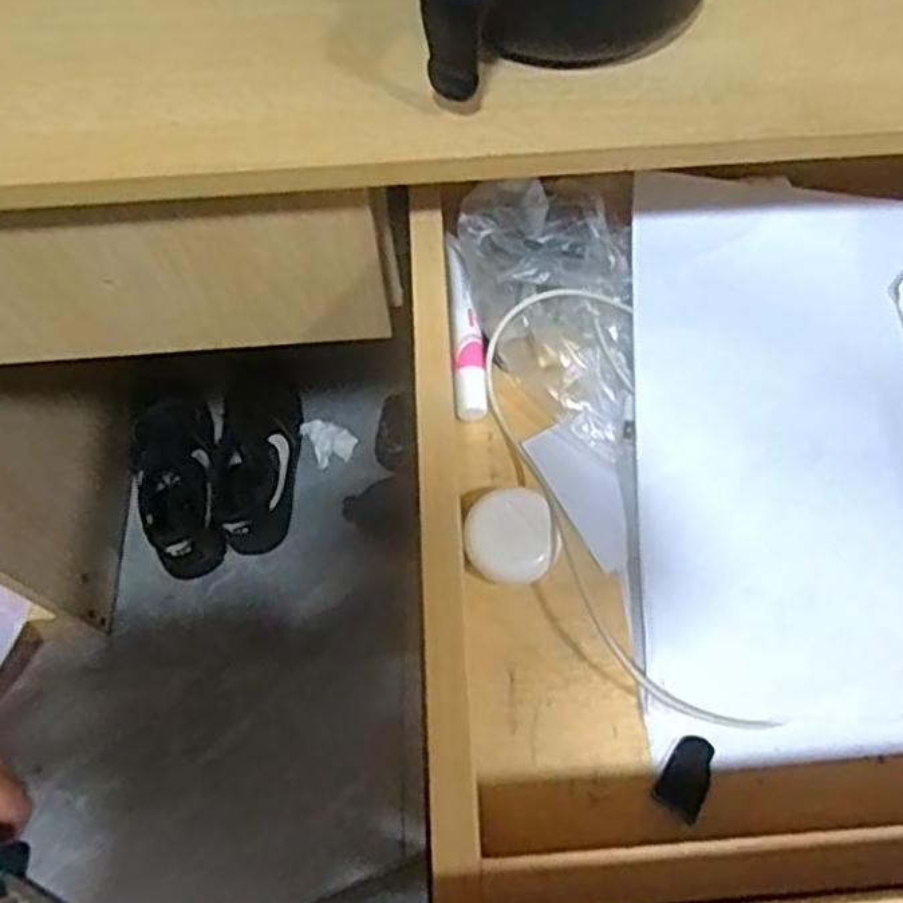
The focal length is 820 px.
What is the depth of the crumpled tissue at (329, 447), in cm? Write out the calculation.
Edge pixels: (302, 440), (358, 440)
True span ~ 7.5 cm
Span in pixels = 358 - 302 = 56 px
Depth = focal length * true span / span in pixels = 820 * 7.5 / 56 = 109.8 cm
